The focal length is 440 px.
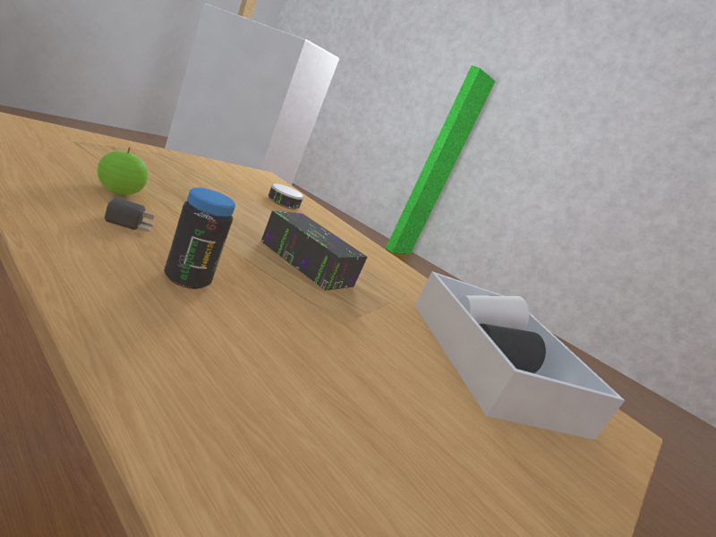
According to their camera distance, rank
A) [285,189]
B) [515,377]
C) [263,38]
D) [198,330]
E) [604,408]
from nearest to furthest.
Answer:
[198,330] < [515,377] < [604,408] < [285,189] < [263,38]

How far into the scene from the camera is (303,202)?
3.999 ft

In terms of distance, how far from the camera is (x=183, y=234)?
53.6 centimetres

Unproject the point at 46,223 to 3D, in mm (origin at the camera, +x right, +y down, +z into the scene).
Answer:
(-399, -58, 565)

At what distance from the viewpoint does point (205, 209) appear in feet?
1.719

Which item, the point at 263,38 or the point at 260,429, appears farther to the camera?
the point at 263,38

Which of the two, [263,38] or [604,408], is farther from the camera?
[263,38]

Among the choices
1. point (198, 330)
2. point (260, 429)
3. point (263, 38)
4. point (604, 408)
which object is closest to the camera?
point (260, 429)

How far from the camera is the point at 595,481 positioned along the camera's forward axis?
1.799 feet

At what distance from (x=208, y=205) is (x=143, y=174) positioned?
29.2 centimetres

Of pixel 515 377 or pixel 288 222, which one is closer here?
pixel 515 377

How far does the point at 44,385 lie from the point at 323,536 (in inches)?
43.68

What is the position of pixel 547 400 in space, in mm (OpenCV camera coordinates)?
(254, 177, 593)

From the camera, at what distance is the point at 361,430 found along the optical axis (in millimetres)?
453

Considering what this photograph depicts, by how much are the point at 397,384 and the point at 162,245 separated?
38.9 cm

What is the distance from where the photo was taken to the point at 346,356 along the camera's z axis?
1.879ft

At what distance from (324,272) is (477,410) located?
1.040 ft

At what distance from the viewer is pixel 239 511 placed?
0.318 m

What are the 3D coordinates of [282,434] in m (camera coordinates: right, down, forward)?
(-0.069, 0.151, 0.403)

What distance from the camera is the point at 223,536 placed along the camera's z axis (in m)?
0.297

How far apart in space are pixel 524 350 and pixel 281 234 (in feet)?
1.482

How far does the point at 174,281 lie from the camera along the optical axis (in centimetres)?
55.3

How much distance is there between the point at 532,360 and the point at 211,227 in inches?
20.72
